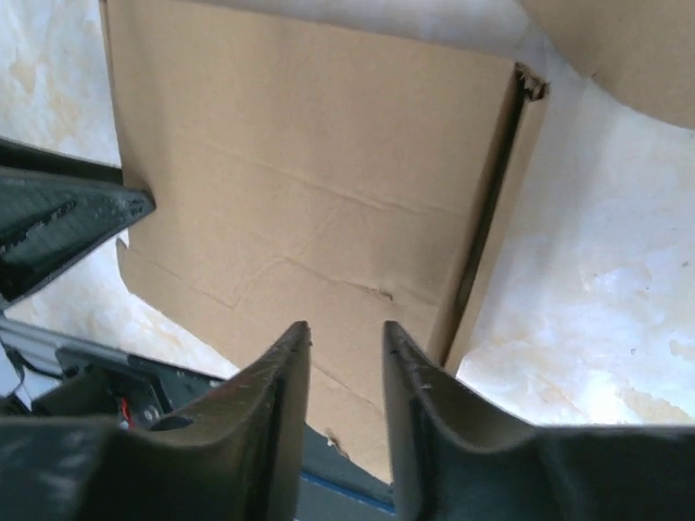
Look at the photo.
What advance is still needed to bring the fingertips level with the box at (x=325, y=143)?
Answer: 6.7 centimetres forward.
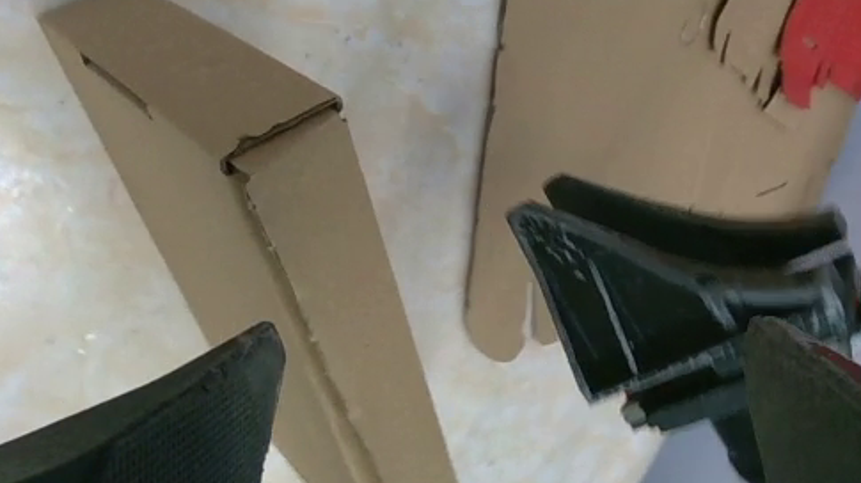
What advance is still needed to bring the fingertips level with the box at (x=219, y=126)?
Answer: 4.5 centimetres forward.
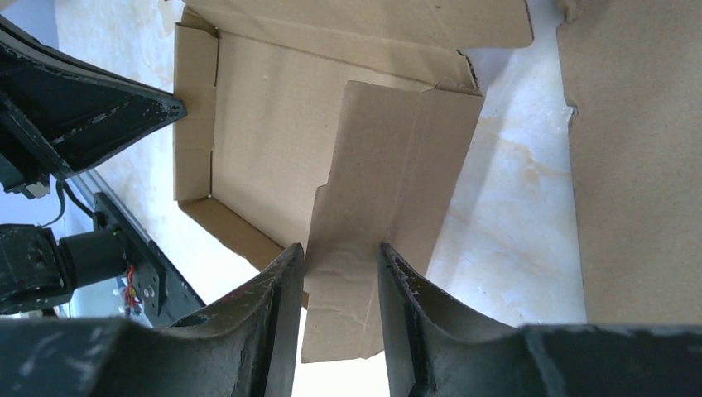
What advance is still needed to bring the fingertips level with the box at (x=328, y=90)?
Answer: 9.3 centimetres forward.
